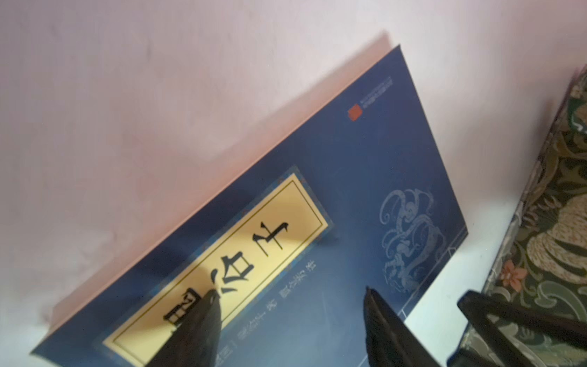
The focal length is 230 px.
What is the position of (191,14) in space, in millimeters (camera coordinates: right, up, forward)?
(-35, 55, 78)

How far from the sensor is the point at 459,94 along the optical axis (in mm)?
156

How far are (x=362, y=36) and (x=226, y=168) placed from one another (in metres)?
0.09

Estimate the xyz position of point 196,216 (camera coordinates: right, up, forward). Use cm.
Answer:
(-3.9, -1.2, 9.5)

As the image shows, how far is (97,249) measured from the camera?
0.08 metres

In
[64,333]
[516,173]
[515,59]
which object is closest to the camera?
[64,333]

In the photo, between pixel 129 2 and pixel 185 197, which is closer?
pixel 129 2

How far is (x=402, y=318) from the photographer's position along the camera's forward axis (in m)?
0.16

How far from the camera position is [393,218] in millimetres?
145

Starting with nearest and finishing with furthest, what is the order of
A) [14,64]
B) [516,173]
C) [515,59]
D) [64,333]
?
[14,64], [64,333], [515,59], [516,173]

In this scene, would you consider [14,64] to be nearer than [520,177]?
Yes

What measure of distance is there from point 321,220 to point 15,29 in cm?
12.3

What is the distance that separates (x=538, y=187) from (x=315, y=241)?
271 millimetres

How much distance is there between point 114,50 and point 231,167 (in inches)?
2.08

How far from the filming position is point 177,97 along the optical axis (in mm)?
83

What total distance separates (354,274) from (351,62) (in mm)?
107

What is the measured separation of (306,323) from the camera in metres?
0.13

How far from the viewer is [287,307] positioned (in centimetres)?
12.4

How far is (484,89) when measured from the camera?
16.9 centimetres

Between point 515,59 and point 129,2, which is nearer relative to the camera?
point 129,2

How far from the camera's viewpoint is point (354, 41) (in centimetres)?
10.8

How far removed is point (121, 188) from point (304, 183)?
0.07 m

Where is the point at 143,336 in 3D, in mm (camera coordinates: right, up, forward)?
(-60, -57, 95)
